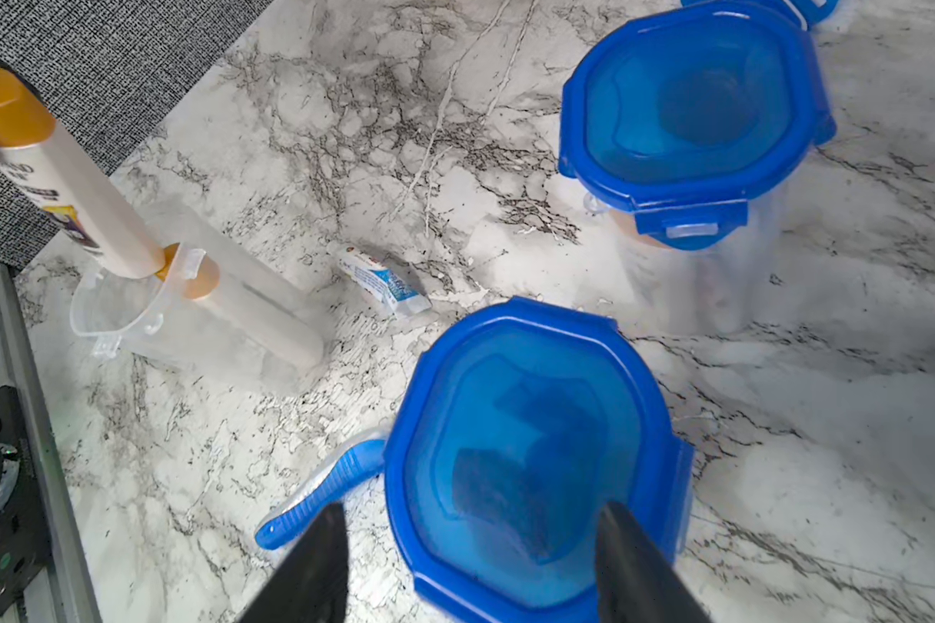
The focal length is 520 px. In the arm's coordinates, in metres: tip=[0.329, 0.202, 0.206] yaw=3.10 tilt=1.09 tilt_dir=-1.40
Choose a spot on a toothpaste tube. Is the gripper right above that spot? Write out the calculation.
Toothpaste tube: at (371, 275)
Where the gripper would land: (548, 557)
Gap right in the picture: about -0.155 m
Gap up in the picture: about 0.178 m
Picture right, in the arm's axes = (cos(yaw), sin(yaw)) = (cos(3.10), sin(3.10)) = (-0.999, 0.042)
Picture up, in the arm's axes = (-sin(yaw), cos(yaw)) = (-0.042, -0.999)
Move = gap right * picture right + gap up * picture up = -0.155 * (-0.999, 0.042) + 0.178 * (-0.042, -0.999) = (0.147, -0.184) m
New position = tip + move = (0.329, 0.202) + (0.147, -0.184) = (0.476, 0.018) m
Distance to move = sqrt(0.147^2 + (-0.184)^2) = 0.236 m
Lined up (within 0.02 m)? 0.236 >= 0.02, so no
